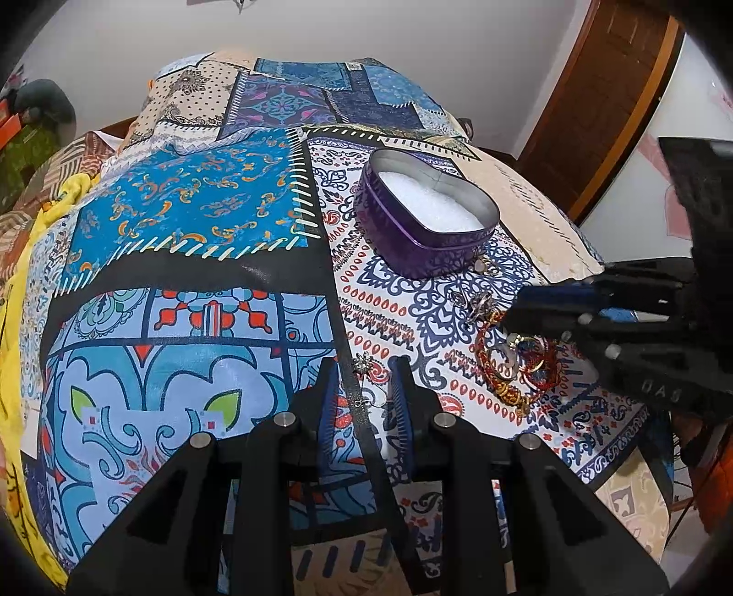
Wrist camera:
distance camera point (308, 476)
65mm.
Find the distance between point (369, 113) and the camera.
514mm.
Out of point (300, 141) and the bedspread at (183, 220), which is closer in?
The bedspread at (183, 220).
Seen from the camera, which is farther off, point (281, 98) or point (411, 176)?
Point (281, 98).
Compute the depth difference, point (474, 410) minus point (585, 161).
-1092mm.
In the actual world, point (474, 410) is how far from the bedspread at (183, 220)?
200mm.
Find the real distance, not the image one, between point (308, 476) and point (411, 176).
201mm.
